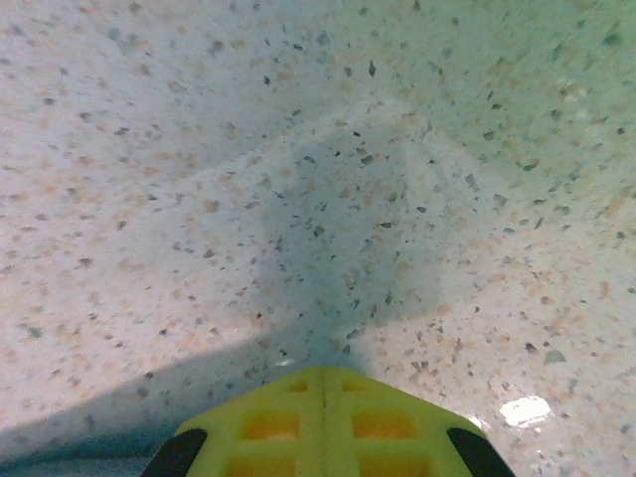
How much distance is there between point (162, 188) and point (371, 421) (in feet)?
0.254

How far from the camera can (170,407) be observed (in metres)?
0.115

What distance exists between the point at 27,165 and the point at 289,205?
0.073 meters

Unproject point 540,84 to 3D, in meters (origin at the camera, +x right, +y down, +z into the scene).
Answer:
(0.053, -0.038, 0.093)

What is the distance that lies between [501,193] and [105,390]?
125 millimetres

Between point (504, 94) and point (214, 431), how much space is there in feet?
0.316

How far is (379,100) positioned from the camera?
96 mm

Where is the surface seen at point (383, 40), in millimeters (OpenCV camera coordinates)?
(15, -49, 94)

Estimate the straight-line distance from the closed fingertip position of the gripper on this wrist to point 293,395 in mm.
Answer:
19

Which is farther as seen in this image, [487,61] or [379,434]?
[487,61]

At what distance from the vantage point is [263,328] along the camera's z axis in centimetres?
10.9

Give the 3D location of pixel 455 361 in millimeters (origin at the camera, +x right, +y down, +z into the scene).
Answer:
(37, 33, 106)

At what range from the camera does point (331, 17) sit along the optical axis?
0.094 meters

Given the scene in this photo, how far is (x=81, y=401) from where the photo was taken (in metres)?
0.117

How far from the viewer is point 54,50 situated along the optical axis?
0.327 feet

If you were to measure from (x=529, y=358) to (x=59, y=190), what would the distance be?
13.7 centimetres

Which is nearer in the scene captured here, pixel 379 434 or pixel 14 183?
pixel 379 434

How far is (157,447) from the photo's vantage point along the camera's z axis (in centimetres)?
11.8

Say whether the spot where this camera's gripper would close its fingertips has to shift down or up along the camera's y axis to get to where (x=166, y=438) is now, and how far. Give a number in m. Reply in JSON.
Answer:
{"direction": "down", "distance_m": 0.025}

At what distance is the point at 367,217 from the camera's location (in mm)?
101

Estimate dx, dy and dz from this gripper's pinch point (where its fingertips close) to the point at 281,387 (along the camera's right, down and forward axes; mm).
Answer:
(-9, -5, -14)

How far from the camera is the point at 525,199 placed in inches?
3.86

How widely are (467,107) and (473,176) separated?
0.055 ft

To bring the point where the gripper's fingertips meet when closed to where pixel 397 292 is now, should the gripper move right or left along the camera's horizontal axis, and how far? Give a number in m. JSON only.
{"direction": "right", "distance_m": 0.020}
